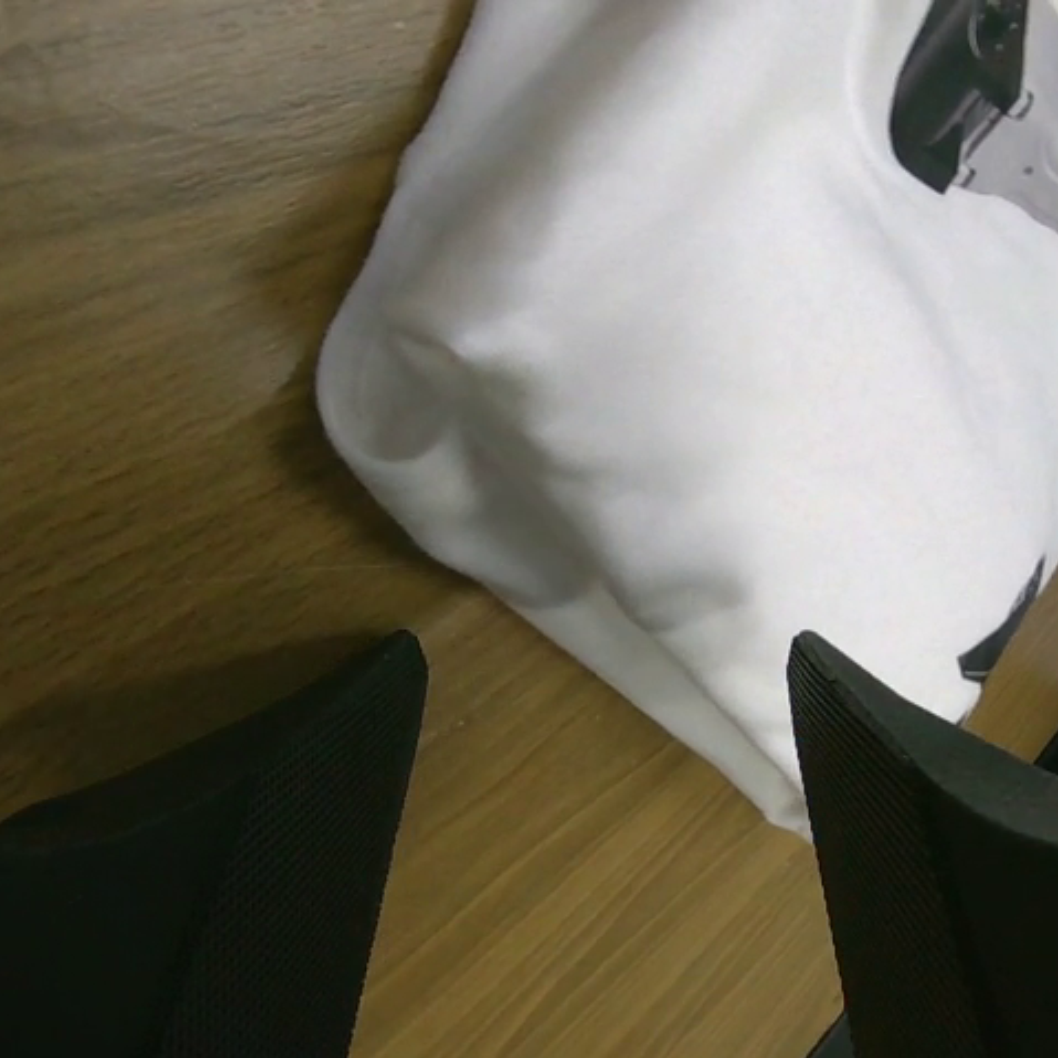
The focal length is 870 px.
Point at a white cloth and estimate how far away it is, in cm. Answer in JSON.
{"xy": [712, 387], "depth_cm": 14.0}
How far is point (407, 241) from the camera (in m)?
0.12
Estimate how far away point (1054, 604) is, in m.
0.42
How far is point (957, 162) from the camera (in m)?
0.19
